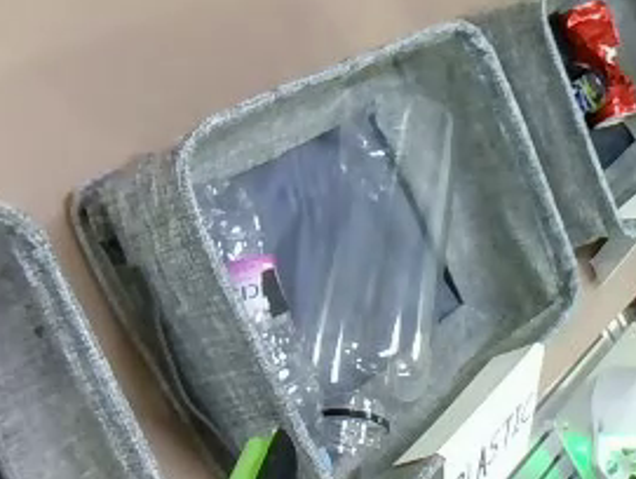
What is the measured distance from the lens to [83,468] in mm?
377

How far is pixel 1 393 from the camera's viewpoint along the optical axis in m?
0.363

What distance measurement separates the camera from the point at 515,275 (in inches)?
24.18

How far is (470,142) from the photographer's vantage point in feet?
1.976
